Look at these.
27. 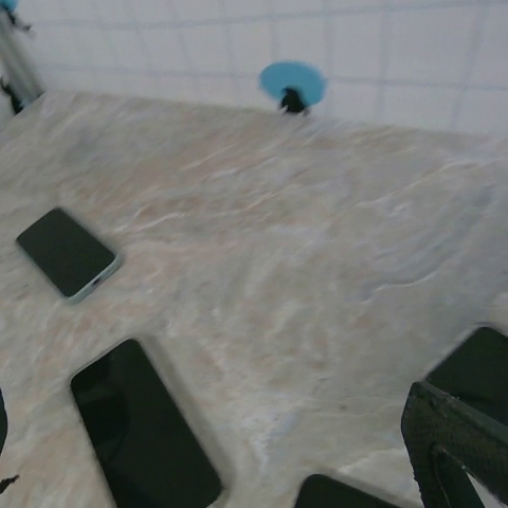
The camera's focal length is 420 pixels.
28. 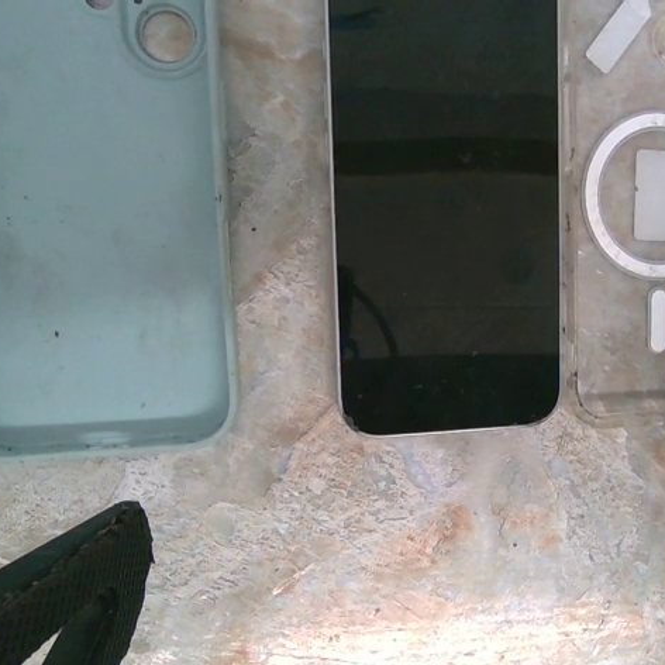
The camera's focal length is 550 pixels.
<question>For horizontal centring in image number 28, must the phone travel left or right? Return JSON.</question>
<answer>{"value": "left"}</answer>
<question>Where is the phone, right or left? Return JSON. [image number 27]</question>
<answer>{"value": "left"}</answer>
